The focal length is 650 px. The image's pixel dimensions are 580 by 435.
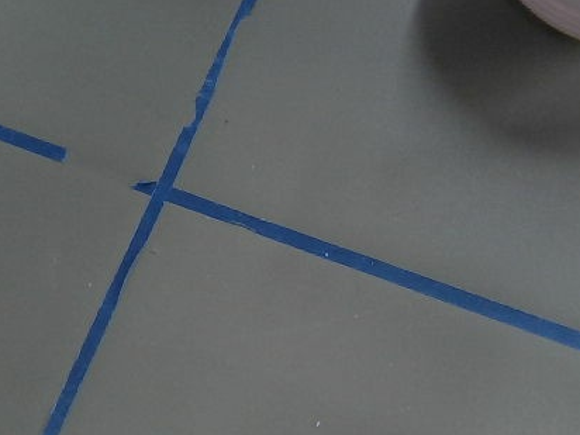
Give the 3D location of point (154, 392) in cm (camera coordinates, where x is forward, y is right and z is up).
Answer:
(37.6, -7.9, -10.1)

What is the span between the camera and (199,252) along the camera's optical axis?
1.300 ft

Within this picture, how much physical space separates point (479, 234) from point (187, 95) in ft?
0.67

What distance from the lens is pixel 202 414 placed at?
1.209 feet

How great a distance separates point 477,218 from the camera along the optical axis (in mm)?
378

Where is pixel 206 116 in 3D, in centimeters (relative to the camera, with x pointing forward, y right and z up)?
(42.1, -5.3, 6.5)

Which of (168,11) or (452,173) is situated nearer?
(452,173)

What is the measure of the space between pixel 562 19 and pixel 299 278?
0.660 ft

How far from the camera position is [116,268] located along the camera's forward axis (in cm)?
40.1

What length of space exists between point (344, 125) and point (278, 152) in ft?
0.14

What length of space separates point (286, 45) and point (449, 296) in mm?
191

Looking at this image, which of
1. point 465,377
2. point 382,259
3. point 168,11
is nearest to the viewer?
point 465,377

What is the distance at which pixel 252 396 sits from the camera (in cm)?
36.7

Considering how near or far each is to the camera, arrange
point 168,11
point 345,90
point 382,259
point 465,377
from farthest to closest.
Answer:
point 168,11, point 345,90, point 382,259, point 465,377

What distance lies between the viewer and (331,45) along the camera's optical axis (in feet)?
1.39

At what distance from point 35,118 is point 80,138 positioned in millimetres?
36

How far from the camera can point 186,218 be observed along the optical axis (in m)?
0.40

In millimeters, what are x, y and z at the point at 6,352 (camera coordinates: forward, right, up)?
(395, -171, -82)

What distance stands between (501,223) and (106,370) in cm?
24.7

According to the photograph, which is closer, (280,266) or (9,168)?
(280,266)

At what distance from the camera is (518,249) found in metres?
0.37

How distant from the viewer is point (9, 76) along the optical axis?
45.1cm

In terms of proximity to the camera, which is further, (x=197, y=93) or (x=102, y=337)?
(x=197, y=93)
